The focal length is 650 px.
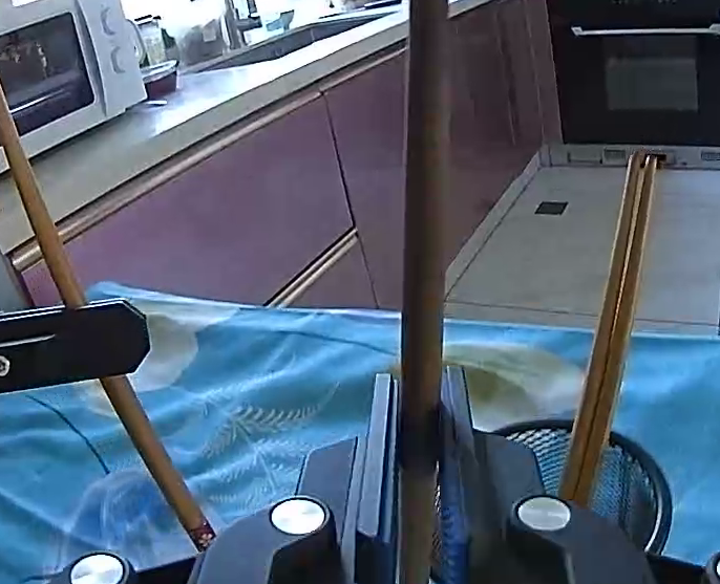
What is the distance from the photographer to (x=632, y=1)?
1979mm

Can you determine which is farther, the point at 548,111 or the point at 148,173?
the point at 548,111

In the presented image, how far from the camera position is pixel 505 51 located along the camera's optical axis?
209.1 cm

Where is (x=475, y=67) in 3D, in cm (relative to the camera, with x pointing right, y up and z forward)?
(35.8, 69.9, 190.3)

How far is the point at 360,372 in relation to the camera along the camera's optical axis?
431mm

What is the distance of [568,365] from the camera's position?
386mm

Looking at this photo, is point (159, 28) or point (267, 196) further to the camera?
point (159, 28)

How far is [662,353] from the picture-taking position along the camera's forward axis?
0.367 m

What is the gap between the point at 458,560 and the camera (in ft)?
0.251

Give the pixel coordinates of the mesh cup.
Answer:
(622, 478)

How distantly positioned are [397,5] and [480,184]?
627 mm

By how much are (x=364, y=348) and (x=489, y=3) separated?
1.829 m

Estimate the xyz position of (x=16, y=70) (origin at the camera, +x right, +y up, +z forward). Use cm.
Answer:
(-54.8, 33.2, 86.6)

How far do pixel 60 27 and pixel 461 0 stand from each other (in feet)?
3.982

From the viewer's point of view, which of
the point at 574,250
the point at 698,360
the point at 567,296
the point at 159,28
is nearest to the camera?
the point at 698,360

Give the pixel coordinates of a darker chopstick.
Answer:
(424, 137)

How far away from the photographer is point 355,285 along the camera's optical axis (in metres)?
1.383

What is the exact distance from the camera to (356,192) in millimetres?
1362

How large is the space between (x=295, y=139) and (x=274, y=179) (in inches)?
3.68
